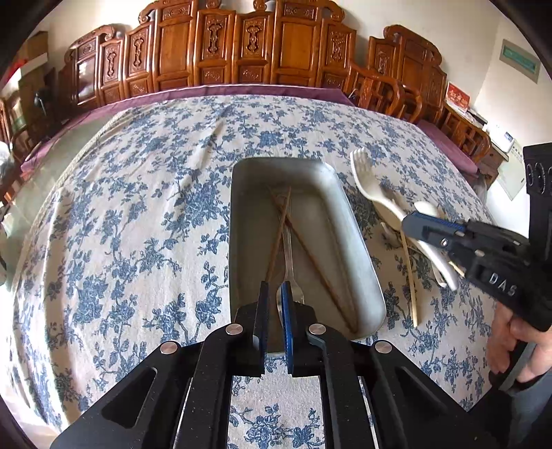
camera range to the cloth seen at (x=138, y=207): 25cm
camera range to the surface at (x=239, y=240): 23cm
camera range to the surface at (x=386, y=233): 26cm
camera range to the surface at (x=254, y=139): 37cm
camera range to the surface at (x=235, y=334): 8cm
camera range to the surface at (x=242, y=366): 7cm
